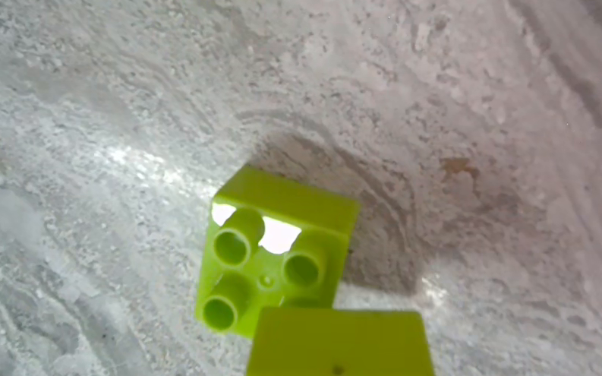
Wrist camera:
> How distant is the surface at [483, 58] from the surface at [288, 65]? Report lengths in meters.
0.045 m
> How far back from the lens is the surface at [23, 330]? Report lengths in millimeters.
171 mm
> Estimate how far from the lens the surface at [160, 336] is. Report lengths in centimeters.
15.8 cm
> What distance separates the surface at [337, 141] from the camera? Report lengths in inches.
4.9 in
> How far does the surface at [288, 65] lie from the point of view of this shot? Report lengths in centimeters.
12.2 cm
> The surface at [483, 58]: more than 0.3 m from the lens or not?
no
